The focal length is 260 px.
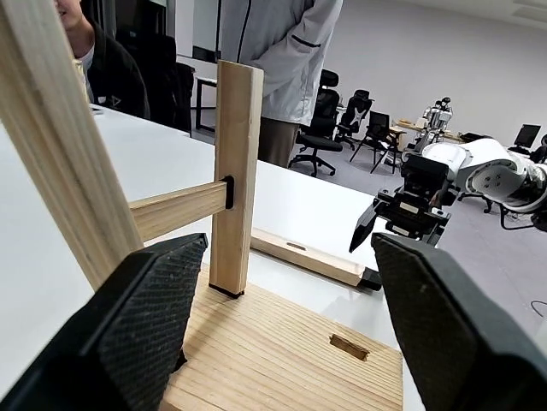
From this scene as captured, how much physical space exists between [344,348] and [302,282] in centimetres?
11.8

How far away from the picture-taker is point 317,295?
34.0 centimetres

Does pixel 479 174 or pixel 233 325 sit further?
pixel 479 174

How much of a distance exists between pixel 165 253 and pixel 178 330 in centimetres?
2.4

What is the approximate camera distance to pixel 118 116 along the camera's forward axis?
888 mm

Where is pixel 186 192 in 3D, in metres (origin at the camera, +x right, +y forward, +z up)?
(-0.068, 0.186, 0.022)

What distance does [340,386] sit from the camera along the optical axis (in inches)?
8.50

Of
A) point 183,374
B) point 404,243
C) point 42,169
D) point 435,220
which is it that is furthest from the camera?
point 435,220

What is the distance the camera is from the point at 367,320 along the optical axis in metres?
0.321

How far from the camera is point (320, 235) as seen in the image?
469mm

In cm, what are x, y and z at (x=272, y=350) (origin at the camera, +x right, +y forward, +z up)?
(-0.8, 23.1, -11.4)

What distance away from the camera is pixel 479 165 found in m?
0.339

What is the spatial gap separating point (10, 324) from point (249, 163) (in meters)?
0.256

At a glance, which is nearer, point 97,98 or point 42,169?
point 42,169

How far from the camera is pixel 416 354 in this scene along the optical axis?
0.068 m

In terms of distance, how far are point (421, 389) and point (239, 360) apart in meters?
0.182

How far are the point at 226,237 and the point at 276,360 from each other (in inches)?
4.68

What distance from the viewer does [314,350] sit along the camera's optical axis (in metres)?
0.241

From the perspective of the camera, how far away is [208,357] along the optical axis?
0.699 ft

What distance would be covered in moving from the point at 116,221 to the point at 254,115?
14.4 cm

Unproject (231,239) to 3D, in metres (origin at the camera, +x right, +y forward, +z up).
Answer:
(-0.049, 0.253, -0.017)

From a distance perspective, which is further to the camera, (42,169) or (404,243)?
(42,169)

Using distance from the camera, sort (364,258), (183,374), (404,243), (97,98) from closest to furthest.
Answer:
(404,243)
(183,374)
(364,258)
(97,98)
